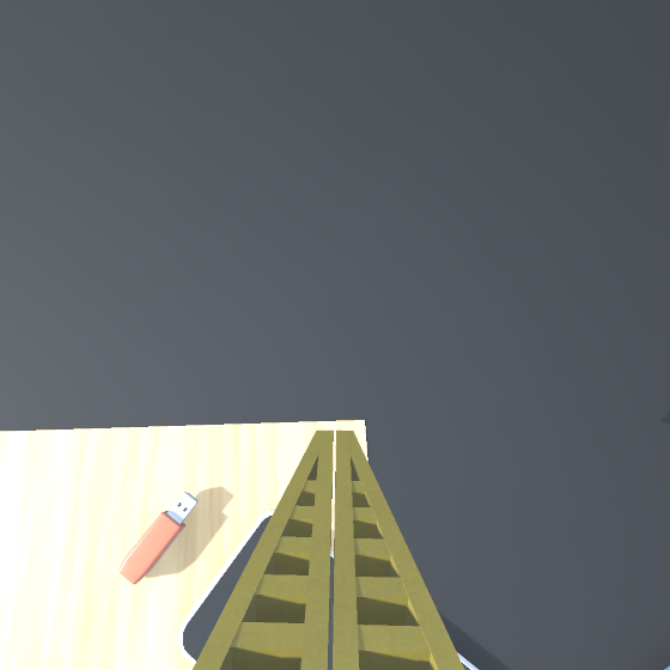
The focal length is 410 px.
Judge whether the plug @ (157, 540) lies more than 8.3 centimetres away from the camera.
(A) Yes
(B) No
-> (A)
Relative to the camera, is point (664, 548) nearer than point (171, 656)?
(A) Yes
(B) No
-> (B)
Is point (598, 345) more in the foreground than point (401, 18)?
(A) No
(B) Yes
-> (B)
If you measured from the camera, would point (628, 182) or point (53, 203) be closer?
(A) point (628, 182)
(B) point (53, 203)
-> (B)
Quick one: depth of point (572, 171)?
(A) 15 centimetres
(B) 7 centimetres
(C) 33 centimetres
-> (C)
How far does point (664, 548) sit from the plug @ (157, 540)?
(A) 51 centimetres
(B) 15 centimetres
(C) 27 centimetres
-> (C)
